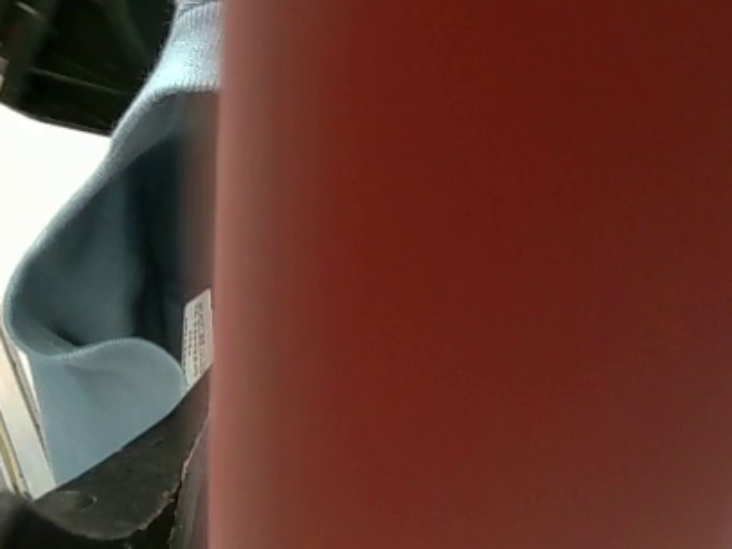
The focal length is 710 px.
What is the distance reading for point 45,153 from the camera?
65.7 centimetres

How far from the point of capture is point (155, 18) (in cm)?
33.8

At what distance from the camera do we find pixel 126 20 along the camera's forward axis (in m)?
0.285

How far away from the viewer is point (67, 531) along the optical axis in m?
0.041

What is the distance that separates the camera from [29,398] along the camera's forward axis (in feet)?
1.749

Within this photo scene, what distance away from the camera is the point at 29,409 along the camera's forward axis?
52.8cm

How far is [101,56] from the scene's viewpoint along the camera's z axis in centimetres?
29.1
